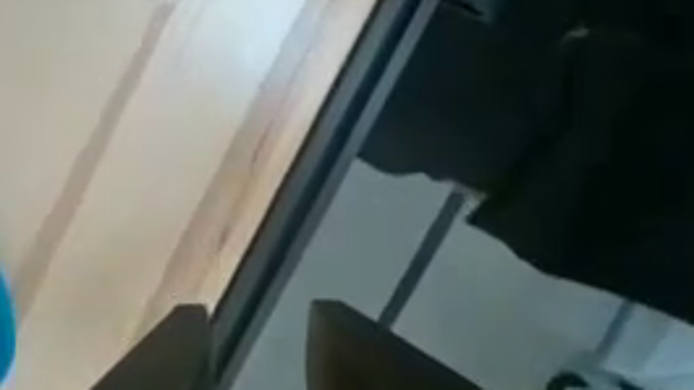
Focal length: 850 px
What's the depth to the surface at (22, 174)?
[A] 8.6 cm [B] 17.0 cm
B
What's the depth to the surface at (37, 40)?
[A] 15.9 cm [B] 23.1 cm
A
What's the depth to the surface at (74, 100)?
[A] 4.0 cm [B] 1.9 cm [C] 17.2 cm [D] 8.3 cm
C
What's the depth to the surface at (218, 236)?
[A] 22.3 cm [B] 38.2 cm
A
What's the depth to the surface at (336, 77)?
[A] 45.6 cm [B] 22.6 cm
B
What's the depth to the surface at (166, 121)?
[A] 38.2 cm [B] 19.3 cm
B
